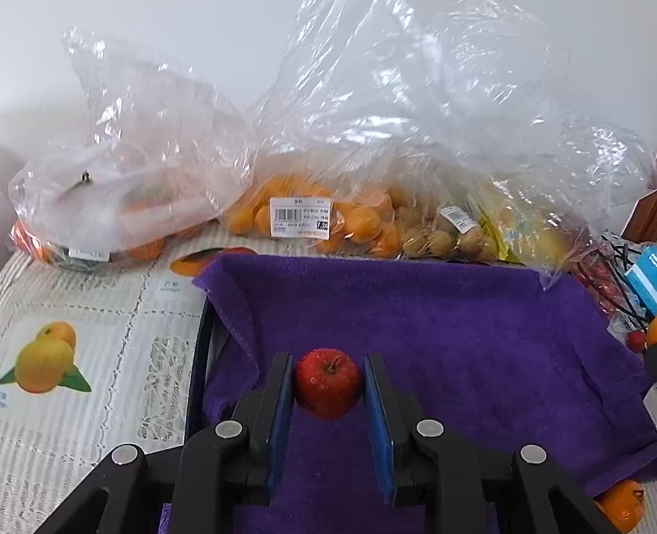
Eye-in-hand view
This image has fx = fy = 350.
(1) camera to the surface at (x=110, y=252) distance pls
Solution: 23.4 cm
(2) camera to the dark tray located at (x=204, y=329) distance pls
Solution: 19.6 cm
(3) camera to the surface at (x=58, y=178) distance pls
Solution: 18.5 cm
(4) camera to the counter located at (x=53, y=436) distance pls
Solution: 14.3 cm
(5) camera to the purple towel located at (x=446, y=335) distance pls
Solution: 25.4 cm
